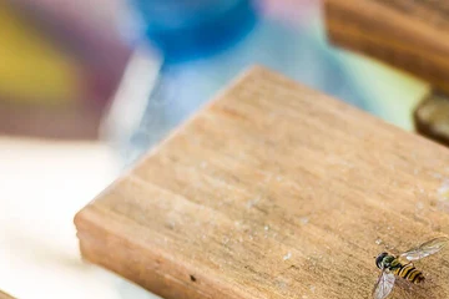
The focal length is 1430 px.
the bee @ (403, 267) depth (from camera) (inches) = 10.0
pixel (386, 292) depth (from camera) (inches) = 10.0
pixel (367, 5) depth (from camera) (inches) = 13.0
pixel (271, 140) depth (from camera) (inches) = 11.6
pixel (398, 275) depth (from camera) (inches) = 10.0
line length the bee @ (403, 267) to pixel (271, 140) (inches) = 2.1
